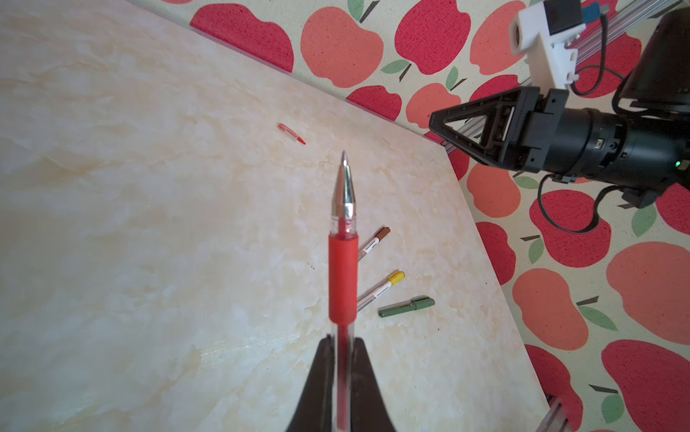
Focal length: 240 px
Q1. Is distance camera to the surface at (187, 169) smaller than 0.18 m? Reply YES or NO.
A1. NO

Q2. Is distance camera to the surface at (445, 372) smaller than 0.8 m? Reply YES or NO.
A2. YES

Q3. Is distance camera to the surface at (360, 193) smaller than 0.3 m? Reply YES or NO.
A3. NO

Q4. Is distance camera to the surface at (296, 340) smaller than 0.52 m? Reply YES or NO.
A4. YES

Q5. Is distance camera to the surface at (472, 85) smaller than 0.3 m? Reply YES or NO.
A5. NO

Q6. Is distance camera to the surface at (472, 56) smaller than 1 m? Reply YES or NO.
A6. YES

